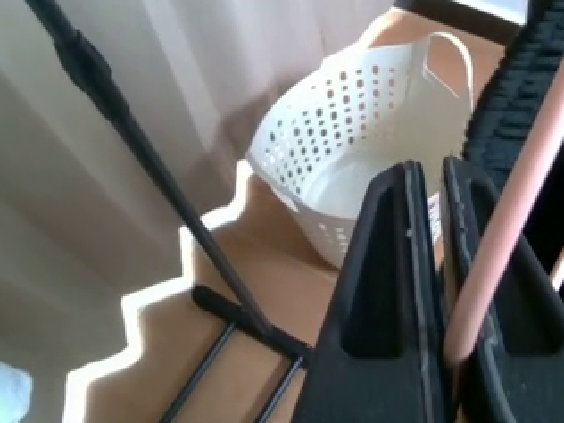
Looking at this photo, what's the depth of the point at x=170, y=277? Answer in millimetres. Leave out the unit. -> 1354
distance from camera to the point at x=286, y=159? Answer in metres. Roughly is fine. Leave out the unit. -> 1.25
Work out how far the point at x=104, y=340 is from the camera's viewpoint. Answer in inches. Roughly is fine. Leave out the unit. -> 49
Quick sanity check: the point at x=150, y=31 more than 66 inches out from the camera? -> no
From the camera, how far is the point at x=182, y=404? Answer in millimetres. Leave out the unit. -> 1221
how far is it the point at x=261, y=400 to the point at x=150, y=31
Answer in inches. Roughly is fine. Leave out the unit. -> 28
